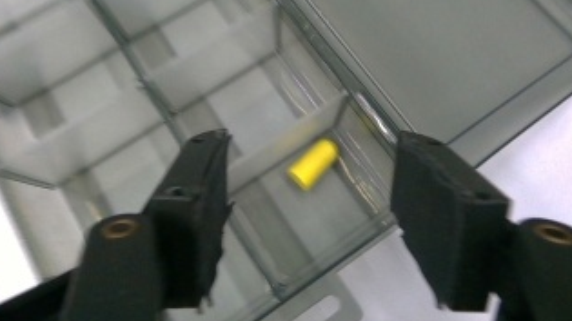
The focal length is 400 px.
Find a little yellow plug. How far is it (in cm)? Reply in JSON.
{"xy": [311, 165], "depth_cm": 17.3}
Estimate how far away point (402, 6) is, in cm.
20.3
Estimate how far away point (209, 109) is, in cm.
19.2
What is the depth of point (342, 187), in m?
0.179
